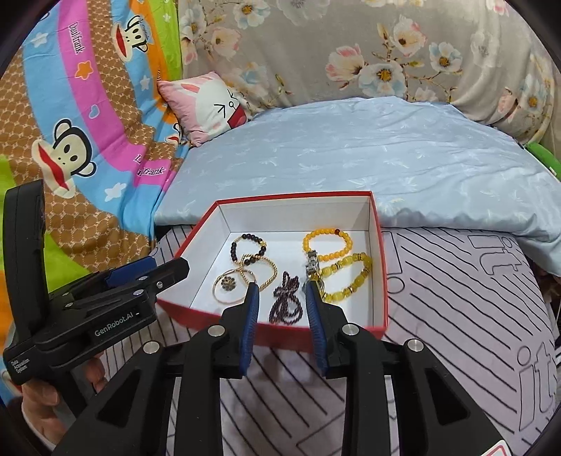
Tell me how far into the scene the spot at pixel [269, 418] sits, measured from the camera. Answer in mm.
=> 142
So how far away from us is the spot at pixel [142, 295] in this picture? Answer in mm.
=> 101
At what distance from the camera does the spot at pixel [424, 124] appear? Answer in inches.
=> 21.6
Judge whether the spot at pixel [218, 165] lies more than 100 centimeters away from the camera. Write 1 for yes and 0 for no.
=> 0
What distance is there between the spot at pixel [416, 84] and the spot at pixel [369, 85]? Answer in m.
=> 0.225
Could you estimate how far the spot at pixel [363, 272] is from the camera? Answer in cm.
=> 23.9
